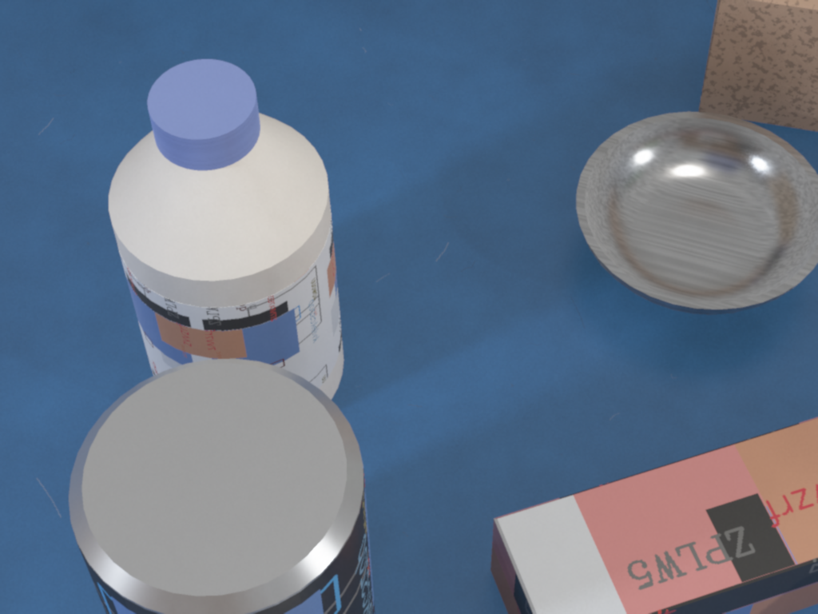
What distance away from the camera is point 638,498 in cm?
46.7

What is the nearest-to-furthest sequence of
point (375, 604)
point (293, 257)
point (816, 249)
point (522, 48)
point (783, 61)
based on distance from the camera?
point (293, 257), point (375, 604), point (816, 249), point (783, 61), point (522, 48)

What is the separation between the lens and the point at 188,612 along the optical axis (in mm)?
372

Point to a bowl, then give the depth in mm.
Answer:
(700, 212), 571 mm

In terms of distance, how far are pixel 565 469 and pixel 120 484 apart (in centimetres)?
17.6

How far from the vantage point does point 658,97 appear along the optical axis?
60.9 centimetres

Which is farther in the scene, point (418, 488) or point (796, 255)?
point (796, 255)

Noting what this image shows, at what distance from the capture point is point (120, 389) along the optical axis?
0.535 metres

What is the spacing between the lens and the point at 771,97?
0.588 m

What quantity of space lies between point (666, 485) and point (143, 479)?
0.164 meters

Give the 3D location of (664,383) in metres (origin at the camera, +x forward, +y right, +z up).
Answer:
(0.533, 0.087, -0.026)

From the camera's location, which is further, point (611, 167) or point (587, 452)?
point (611, 167)

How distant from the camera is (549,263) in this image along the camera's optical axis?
564 mm

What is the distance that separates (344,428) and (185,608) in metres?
0.061

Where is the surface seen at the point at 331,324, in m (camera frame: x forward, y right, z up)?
(0.503, -0.025, -0.006)

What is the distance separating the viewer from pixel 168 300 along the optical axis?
1.508ft

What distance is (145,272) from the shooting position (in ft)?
1.491

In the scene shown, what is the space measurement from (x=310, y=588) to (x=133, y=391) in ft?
0.235
